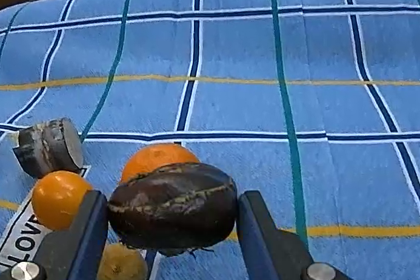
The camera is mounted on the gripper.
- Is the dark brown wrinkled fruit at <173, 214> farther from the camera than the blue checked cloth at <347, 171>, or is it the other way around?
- the blue checked cloth
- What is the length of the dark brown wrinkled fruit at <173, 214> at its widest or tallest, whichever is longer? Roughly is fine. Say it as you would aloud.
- four centimetres
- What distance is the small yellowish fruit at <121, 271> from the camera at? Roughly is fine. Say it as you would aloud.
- sixteen centimetres
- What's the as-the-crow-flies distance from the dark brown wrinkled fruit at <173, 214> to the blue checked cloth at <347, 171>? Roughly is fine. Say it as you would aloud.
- fourteen centimetres
